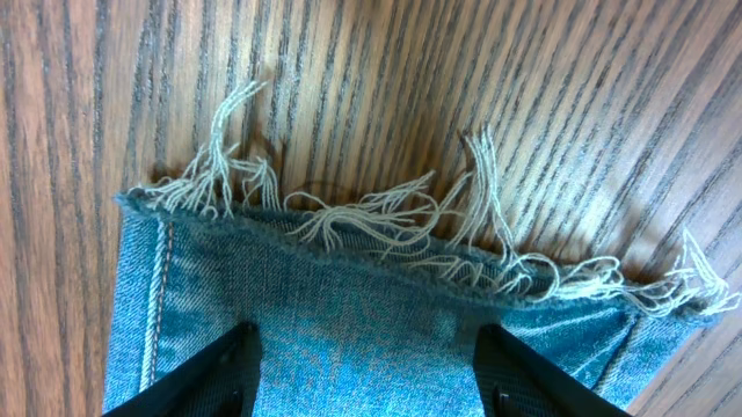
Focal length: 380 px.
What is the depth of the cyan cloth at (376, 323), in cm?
9.6
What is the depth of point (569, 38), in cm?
6.8
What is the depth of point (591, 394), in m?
0.060
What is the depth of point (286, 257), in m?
0.085
